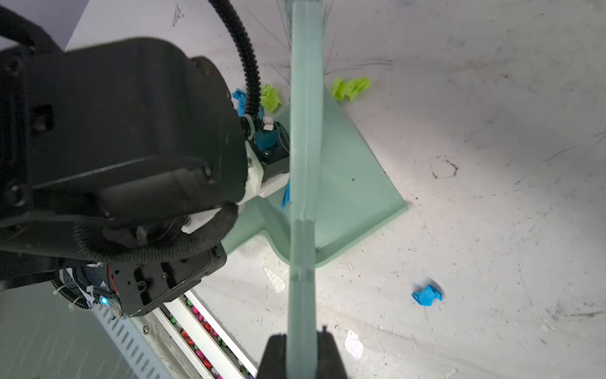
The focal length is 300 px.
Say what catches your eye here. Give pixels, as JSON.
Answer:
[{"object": "brush", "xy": [306, 104]}]

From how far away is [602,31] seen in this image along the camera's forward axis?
24.2cm

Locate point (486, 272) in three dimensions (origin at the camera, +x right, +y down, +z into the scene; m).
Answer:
(0.155, 0.066, 0.261)

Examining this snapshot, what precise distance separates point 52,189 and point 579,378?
1.144 ft

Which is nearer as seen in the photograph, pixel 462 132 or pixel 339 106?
pixel 462 132

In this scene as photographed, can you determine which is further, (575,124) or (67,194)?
(575,124)

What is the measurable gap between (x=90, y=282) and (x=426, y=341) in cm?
42.3

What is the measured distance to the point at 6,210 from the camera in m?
0.083

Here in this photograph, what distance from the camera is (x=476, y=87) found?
0.269m

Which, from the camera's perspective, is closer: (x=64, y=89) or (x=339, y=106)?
(x=64, y=89)

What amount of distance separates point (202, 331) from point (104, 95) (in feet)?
1.090

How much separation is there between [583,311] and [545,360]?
4.6 centimetres

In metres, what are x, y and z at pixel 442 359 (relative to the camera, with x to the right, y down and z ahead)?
(0.120, 0.138, 0.269)

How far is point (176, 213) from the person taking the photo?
0.111 metres

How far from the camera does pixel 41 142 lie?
8.3 centimetres

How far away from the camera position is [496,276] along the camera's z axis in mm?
258

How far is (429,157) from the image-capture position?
280 millimetres

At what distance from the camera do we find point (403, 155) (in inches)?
11.30
